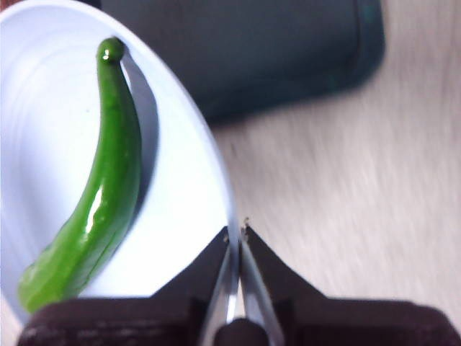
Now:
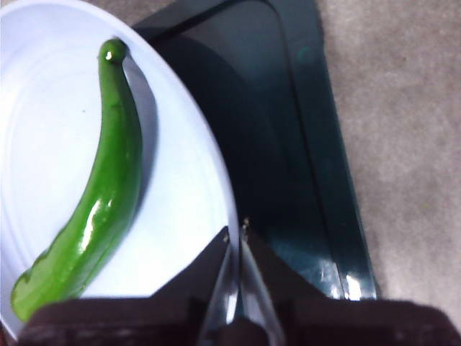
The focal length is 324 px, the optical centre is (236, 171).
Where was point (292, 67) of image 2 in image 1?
out of view
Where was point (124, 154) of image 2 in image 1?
moved
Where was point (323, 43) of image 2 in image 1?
out of view
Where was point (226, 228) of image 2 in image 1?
on the gripper
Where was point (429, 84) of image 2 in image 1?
out of view
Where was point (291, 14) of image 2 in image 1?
out of view
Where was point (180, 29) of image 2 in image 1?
out of view
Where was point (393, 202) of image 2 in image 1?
out of view
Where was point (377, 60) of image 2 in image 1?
out of view
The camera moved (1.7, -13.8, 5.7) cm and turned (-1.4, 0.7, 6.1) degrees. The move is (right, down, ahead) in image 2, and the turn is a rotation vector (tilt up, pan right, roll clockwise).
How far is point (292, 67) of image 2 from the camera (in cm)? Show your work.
Same point in image 1: out of view, so can't triangulate
Estimated depth ≈ 12.1 cm
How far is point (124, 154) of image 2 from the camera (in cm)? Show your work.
Same point in image 1: it moved, so can't triangulate
Estimated depth ≈ 14.0 cm
